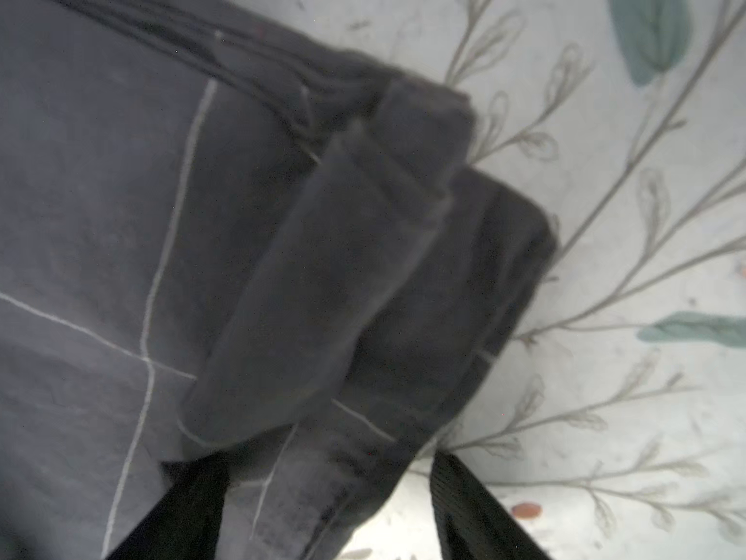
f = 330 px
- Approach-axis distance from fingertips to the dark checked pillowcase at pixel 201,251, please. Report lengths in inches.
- around 0.6 in
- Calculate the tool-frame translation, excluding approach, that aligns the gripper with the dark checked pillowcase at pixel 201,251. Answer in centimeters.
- 3.4 cm to the left, then 5.7 cm up
